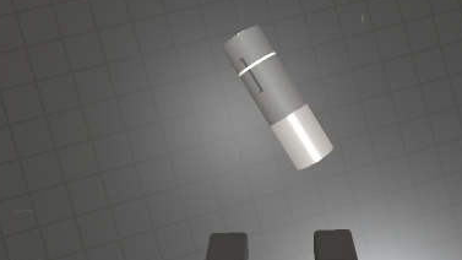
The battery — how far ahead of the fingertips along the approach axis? Around 8.5 cm.
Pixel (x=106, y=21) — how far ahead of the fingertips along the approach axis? Around 11.3 cm.
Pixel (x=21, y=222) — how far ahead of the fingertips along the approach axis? Around 6.7 cm.
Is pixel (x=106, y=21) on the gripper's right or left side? Left.
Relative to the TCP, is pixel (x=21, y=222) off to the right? No.
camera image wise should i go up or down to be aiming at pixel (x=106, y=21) Up.
